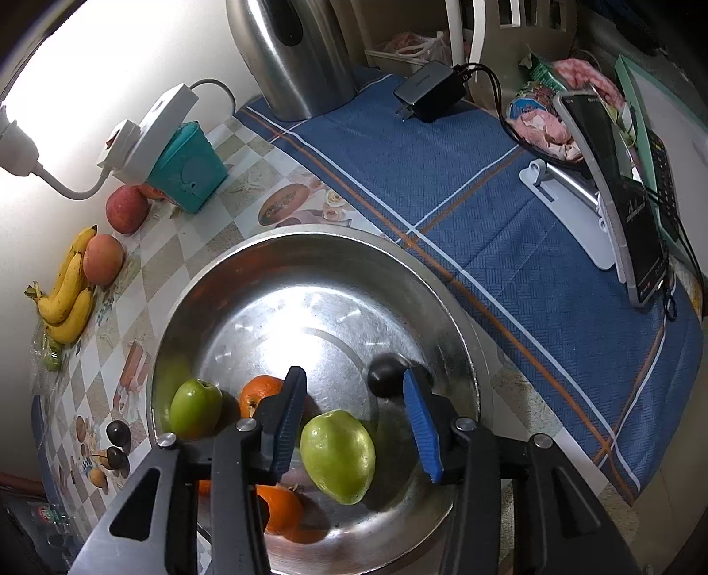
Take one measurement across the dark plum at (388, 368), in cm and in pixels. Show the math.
Actual size ≈ 2.6 cm
Opposite edges: (380, 397), (393, 352)
Size in the image = √((393 - 380)² + (397 - 352)²) = 47 px
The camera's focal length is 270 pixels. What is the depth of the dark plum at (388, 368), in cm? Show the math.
Distance from the camera = focal length × actual size / size in the image = 270 × 2.6 / 47 = 14.9 cm
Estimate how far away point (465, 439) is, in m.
0.068
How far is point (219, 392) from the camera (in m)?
0.165
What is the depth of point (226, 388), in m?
0.181
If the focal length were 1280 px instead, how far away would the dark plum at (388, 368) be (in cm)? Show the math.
Distance from the camera = focal length × actual size / size in the image = 1280 × 2.6 / 47 = 70.8 cm
